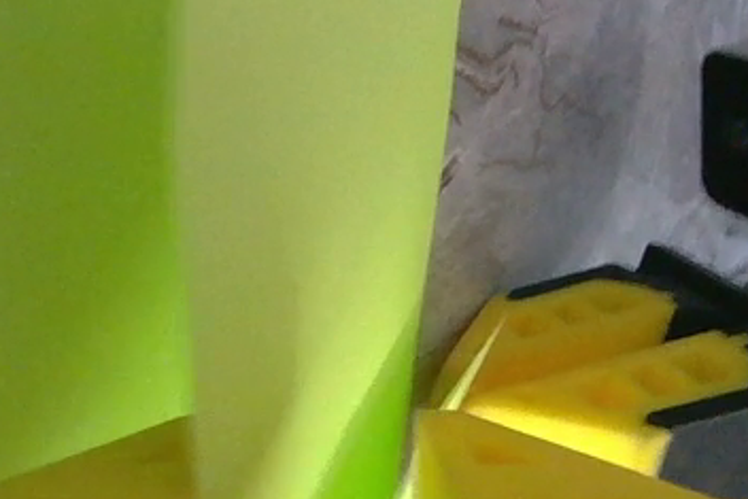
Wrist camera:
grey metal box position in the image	not found
paper pixel	[175, 102]
